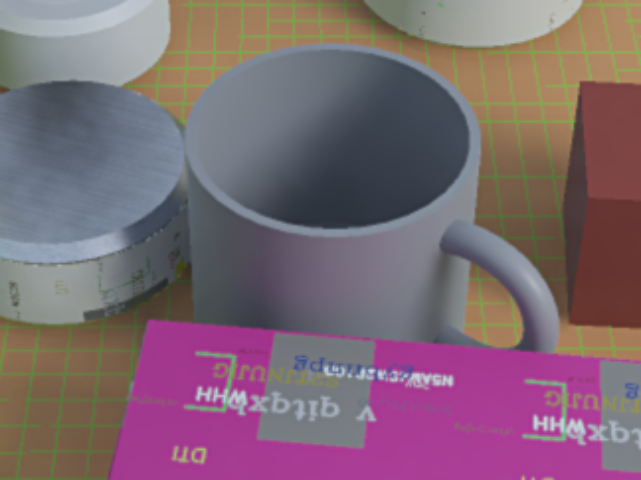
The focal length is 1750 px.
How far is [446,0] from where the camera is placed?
0.624 m

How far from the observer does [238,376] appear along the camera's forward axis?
18.60 inches

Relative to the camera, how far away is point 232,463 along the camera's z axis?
1.481 ft

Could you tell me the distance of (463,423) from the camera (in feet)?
1.513

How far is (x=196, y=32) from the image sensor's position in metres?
0.650

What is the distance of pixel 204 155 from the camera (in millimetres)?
513

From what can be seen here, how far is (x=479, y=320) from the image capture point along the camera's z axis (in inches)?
21.51

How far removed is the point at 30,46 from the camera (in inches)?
23.67

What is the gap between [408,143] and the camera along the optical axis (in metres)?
0.537
